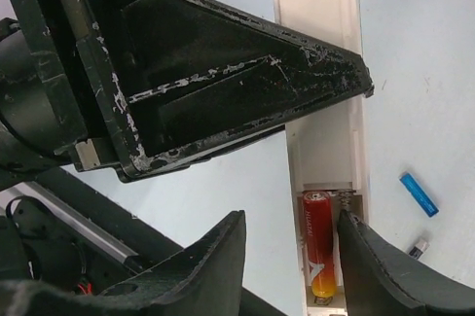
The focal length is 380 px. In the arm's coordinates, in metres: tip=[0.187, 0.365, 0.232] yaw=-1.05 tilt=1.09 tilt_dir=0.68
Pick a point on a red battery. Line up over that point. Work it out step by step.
Red battery: at (316, 201)
Spot straight below the gripper: (291, 220)
Error right in the image ≈ 0.012 m
Error up in the image ≈ 0.006 m
Image right, in the arm's axes = (cos(yaw), sin(yaw)) = (cos(-1.05), sin(-1.05)) = (0.498, -0.867)
Image up, in the arm's axes = (-sin(yaw), cos(yaw)) = (0.867, 0.498)
Move = error right × image right + error up × image up = 0.012 × (0.498, -0.867) + 0.006 × (0.867, 0.498) = (0.011, -0.007) m
New position = tip + move = (0.187, 0.365) + (0.011, -0.007) = (0.198, 0.358) m
Distance to move = √(0.011² + (-0.007)²) = 0.013 m
Lined up before the move (within 0.02 m)? 0.013 < 0.02, so yes
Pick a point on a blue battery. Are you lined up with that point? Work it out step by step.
Blue battery: at (408, 180)
Spot straight below the gripper: (291, 220)
Error right in the image ≈ 0.045 m
Error up in the image ≈ 0.047 m
Image right, in the arm's axes = (cos(yaw), sin(yaw)) = (cos(-1.05), sin(-1.05)) = (0.498, -0.867)
Image up, in the arm's axes = (-sin(yaw), cos(yaw)) = (0.867, 0.498)
Move = error right × image right + error up × image up = 0.045 × (0.498, -0.867) + 0.047 × (0.867, 0.498) = (0.063, -0.016) m
New position = tip + move = (0.187, 0.365) + (0.063, -0.016) = (0.250, 0.349) m
Distance to move = √(0.063² + (-0.016)²) = 0.065 m
Lined up (within 0.02 m)? 0.065 ≥ 0.02, so no
